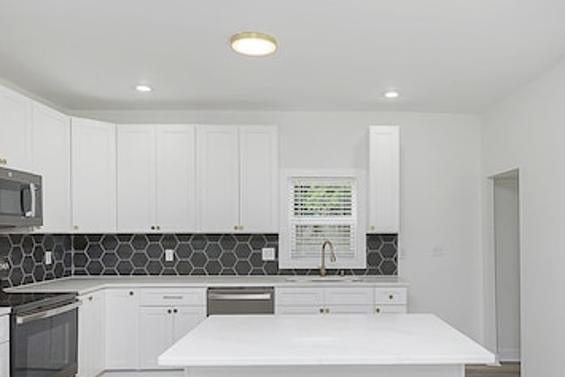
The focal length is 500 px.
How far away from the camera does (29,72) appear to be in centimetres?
399

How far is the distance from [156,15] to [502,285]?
3974 millimetres

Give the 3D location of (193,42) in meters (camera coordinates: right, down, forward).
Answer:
(-0.55, -0.91, 3.27)

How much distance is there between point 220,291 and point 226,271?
644 millimetres

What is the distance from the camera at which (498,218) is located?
4766 millimetres

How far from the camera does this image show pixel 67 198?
14.7ft

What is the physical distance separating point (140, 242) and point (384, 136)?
2.62 metres

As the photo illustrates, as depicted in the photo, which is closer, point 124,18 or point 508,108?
point 124,18

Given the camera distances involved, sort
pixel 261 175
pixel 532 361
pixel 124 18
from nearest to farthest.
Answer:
1. pixel 124 18
2. pixel 532 361
3. pixel 261 175

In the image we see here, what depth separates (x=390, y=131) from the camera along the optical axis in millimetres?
4659

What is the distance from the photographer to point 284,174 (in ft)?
16.1

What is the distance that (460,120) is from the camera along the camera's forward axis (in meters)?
5.03

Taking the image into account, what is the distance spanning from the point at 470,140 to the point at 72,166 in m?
3.80

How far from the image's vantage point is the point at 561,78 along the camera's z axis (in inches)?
132

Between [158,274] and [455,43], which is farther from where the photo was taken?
[158,274]

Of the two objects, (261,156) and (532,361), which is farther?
(261,156)

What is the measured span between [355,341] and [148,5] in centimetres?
203

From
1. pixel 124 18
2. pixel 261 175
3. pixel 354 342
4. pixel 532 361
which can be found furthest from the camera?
pixel 261 175

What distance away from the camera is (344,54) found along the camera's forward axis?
3.41 meters

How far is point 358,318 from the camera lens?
8.36 ft

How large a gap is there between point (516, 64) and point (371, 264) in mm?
2339

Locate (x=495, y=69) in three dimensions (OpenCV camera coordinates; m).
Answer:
(1.58, -0.88, 3.62)

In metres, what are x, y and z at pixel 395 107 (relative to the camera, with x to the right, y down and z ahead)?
(1.11, -0.78, 4.80)
